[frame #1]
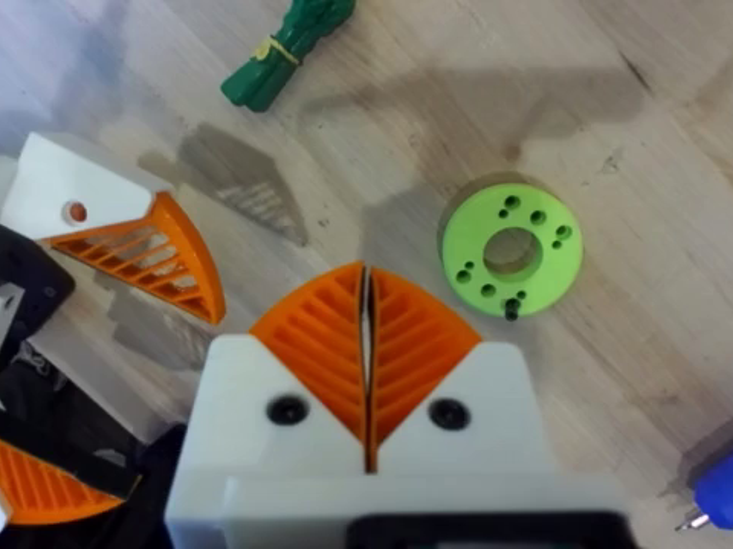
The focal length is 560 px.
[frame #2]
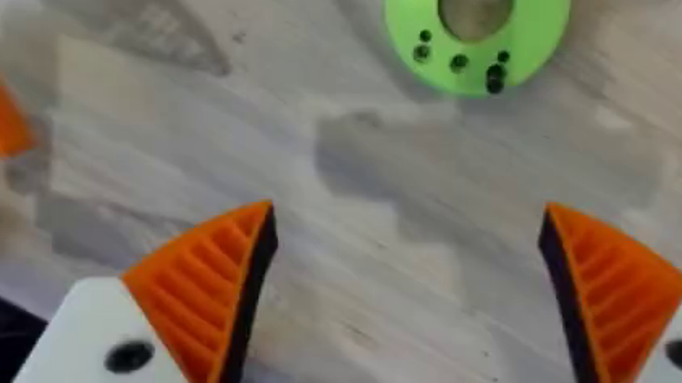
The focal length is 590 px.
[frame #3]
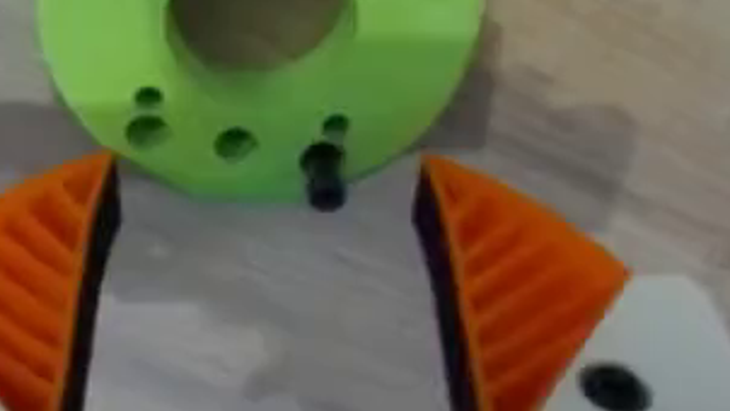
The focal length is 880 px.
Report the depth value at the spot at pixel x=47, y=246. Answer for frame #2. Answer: 400 mm
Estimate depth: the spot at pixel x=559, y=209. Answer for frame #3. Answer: 235 mm
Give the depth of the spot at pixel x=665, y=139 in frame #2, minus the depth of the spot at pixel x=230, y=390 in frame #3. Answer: 49 mm
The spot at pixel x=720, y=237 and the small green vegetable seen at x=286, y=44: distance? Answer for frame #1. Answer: 306 mm
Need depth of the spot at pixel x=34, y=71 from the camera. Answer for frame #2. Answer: 357 mm
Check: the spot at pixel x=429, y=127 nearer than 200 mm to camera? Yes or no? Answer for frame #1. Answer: No
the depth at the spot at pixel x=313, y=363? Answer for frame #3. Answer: 256 mm
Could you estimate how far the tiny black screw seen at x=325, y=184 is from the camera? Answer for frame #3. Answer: 207 mm
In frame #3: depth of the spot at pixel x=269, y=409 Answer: 264 mm
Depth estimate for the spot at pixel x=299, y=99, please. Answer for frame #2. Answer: 334 mm
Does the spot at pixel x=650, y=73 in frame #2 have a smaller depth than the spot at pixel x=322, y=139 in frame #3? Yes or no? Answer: No
